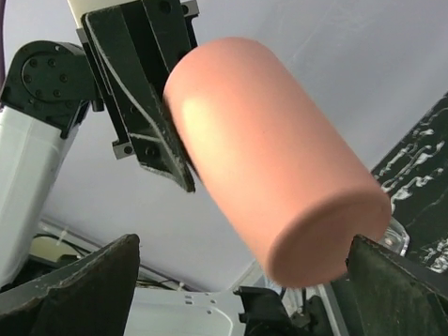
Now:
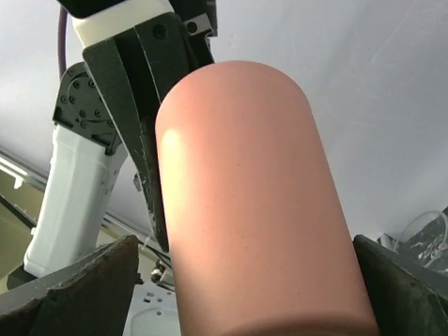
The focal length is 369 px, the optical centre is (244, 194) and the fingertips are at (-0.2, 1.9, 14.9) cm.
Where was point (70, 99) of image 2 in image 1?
[25, 77]
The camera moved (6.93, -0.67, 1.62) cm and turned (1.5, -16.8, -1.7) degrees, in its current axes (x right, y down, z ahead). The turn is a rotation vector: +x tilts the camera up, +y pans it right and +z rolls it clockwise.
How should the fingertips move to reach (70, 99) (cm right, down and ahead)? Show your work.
In image 1: (25, 77)
Lens distortion: small
Corrected for the turn = (25, 77) rotated by (-1.5, 16.8, 1.7) degrees = (157, 96)
Parallax in x = 157 - 70 = 87 px
Pixels from centre = 157 - 244 = -87 px
Depth = (focal length × move right - pixels from centre × move ahead) / parallax = (369 × 6.93 - (-87) × 1.62) / 87 = (2557.17 - (-140.94)) / 87 = 2698.11 / 87 = 31.0 cm
Right of the camera = (x - centre x) × depth / focal length = (70 - 244) × 31.0 / 369 = -14.6 cm
Down from the camera = (y - centre y) × depth / focal length = (99 - 194) × 31.0 / 369 = -8.0 cm
Offset = (right, down, depth) - fingertips = (-14.6, -8.0, 31.0) - (-0.2, 1.9, 14.9) = (-14.4, -9.9, 16.1) cm
Between the fingers? no
